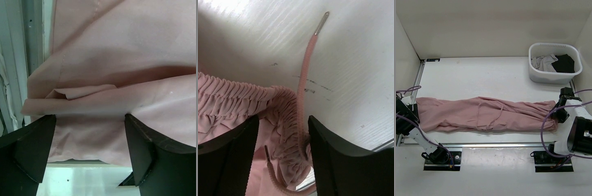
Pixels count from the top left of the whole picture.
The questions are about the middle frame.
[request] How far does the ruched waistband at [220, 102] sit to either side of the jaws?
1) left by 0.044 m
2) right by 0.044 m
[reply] 1
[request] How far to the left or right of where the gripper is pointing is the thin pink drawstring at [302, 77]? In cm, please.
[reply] Right by 1.8 cm
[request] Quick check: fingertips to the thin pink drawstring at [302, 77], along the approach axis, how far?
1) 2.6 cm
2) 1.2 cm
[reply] 1
